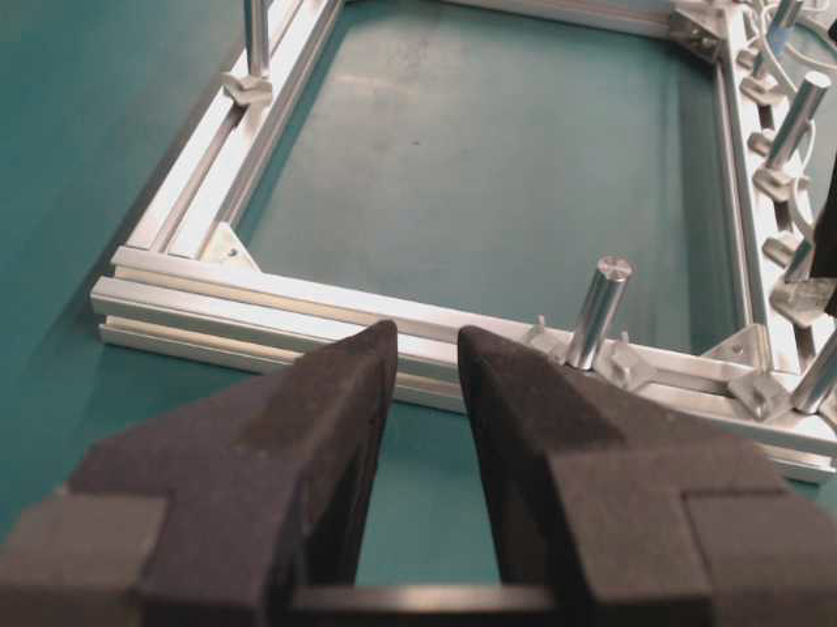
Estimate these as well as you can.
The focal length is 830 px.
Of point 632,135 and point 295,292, point 632,135 is lower.
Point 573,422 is two hundred fifteen millimetres above the table.
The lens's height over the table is two hundred seventy-eight millimetres.
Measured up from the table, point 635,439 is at two hundred eighteen millimetres.
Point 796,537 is two hundred twenty-six millimetres above the table.
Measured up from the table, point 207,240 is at twenty-three millimetres.
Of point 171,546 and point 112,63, point 112,63 is lower.
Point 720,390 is twenty-five millimetres above the table.
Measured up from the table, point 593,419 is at two hundred fifteen millimetres.
